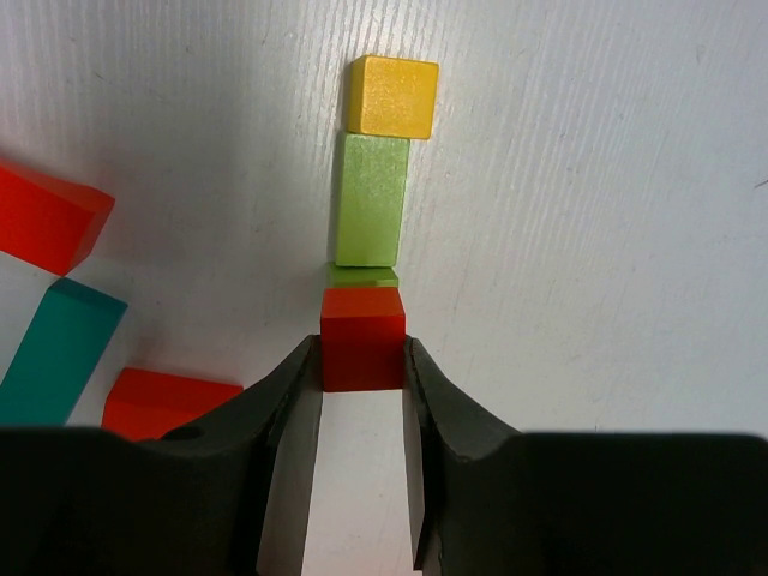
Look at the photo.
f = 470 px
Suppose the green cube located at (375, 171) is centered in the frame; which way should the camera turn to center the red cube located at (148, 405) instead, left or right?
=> left
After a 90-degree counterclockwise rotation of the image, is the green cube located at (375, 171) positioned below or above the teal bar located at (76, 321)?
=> above
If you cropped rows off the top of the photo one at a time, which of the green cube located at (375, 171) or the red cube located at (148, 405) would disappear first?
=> the green cube
